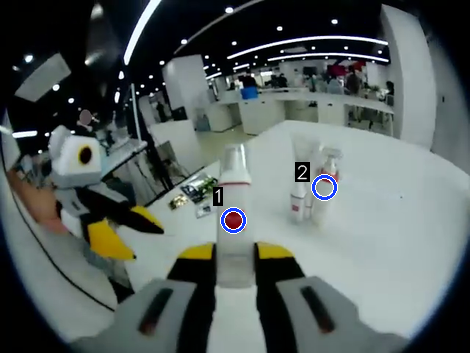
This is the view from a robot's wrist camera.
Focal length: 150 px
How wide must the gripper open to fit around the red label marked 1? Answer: roughly 14 mm
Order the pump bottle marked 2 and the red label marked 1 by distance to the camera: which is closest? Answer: the red label
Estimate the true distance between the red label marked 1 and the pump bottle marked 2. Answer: roughly 205 mm
